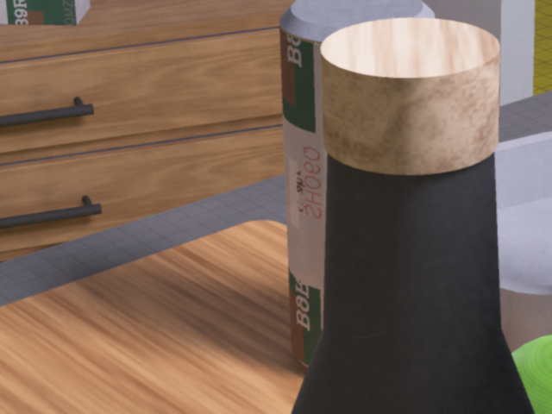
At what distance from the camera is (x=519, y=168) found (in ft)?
2.636

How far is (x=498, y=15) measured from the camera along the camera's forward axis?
205.2cm

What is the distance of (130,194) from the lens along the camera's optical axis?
1.958m

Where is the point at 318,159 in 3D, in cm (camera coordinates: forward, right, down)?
(64.6, 1.4, -1.6)

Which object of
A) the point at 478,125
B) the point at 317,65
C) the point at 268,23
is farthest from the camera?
the point at 268,23

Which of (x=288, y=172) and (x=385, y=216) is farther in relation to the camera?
(x=288, y=172)

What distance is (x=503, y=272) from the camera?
29.62 inches

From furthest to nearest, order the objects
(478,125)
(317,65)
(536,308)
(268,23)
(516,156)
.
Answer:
1. (268,23)
2. (516,156)
3. (536,308)
4. (317,65)
5. (478,125)

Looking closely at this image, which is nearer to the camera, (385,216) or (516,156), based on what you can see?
(385,216)

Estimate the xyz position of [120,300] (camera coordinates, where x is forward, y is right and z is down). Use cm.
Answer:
(74.8, -6.1, 3.7)

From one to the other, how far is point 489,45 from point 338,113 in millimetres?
28

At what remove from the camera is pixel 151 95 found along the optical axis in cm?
192.2

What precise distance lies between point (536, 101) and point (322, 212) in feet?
0.993

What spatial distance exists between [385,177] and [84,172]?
5.359 feet

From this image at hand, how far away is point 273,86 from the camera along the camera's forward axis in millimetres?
1956

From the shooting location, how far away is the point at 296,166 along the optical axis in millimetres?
655

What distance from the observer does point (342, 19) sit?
2.084 feet

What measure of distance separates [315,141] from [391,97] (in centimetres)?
33.6

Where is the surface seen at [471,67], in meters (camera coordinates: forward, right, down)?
(0.309, 0.032, -0.023)

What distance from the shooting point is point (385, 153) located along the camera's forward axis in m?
0.312

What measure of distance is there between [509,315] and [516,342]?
0.42 inches

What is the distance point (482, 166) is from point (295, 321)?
370 mm
